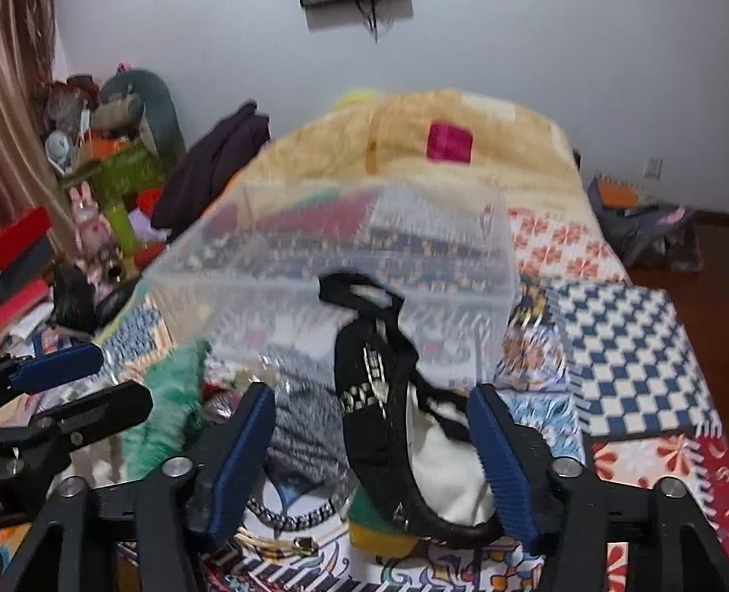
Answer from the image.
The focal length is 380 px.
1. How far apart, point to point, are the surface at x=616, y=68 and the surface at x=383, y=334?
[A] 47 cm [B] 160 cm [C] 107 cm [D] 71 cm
B
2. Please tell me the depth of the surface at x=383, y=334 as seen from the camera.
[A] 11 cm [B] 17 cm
B
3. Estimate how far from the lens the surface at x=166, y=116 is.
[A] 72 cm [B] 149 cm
B
